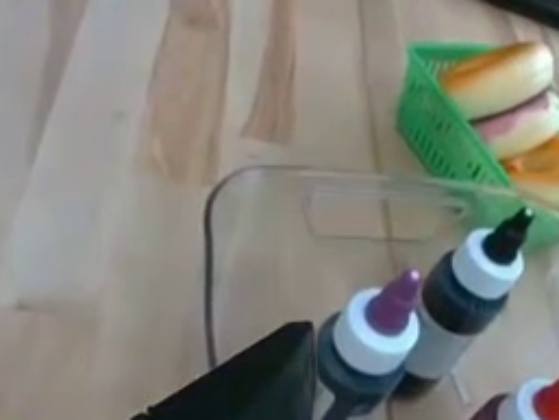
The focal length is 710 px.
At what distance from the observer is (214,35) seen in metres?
0.493

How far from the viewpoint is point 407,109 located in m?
0.471

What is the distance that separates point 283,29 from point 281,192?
16.2cm

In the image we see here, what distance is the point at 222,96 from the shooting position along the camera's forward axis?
453mm

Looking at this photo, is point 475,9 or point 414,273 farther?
point 475,9

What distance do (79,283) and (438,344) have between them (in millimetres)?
161

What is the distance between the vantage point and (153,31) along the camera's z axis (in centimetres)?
47.3

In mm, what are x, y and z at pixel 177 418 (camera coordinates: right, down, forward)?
(-10, 22, 77)

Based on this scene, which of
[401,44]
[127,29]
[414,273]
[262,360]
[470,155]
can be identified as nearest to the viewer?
[262,360]

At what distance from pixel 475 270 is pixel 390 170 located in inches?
7.37

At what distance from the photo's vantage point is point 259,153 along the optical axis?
0.430 metres

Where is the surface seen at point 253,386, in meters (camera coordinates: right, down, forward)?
(-0.003, 0.020, 0.084)

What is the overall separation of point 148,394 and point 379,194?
0.626 feet

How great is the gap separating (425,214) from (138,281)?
182 mm

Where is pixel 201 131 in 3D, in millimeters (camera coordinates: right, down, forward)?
(-42, -45, 428)

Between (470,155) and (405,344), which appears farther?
(470,155)

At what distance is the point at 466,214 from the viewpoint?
1.419ft

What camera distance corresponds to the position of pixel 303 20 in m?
0.541

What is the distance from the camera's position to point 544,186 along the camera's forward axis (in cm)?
41.6

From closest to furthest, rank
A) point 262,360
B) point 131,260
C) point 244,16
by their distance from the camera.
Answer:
point 262,360 → point 131,260 → point 244,16

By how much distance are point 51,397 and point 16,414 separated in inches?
0.53

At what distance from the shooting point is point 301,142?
0.447 m

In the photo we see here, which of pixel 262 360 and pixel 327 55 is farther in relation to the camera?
pixel 327 55
